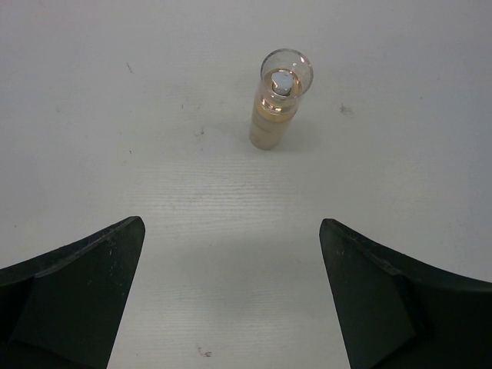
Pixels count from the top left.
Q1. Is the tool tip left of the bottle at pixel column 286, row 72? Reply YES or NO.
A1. YES.

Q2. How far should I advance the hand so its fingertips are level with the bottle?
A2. 13.9cm forward.

